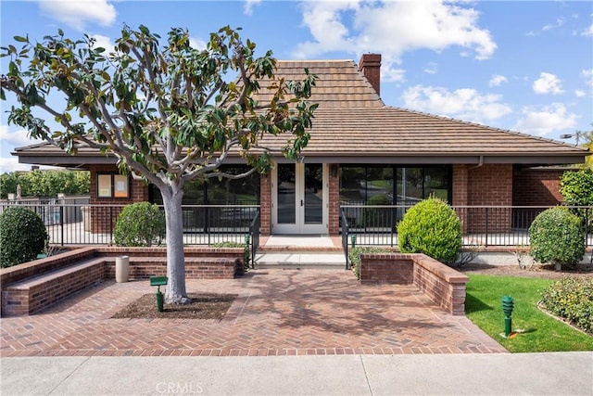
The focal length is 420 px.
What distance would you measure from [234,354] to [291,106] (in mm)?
8494

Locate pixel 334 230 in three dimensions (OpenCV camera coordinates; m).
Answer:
(1.21, 1.02, 13.34)

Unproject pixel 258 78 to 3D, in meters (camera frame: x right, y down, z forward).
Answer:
(-0.57, -1.78, 6.33)

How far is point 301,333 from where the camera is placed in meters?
5.39

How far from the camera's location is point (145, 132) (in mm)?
5816

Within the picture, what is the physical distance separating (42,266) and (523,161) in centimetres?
1225

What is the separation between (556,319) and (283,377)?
4.19 metres

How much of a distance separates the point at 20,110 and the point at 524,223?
14446mm

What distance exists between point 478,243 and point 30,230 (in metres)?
10.3

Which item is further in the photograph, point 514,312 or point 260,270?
point 260,270

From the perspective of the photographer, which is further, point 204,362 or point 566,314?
point 566,314

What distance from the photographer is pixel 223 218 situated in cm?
1344

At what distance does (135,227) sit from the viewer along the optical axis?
9.43 m

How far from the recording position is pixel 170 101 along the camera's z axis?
6527mm

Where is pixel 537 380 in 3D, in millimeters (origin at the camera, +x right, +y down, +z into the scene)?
(2317, 1752, 4070)

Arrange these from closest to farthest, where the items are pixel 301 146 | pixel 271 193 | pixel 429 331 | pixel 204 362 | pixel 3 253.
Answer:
pixel 204 362 < pixel 429 331 < pixel 301 146 < pixel 3 253 < pixel 271 193

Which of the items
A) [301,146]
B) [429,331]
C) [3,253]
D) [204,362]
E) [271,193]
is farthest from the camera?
[271,193]

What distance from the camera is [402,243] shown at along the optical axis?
928 cm

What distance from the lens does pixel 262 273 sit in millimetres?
9211

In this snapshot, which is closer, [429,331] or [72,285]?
[429,331]

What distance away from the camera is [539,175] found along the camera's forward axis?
50.6 ft

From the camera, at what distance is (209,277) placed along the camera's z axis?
863 centimetres

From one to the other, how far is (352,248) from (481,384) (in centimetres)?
591
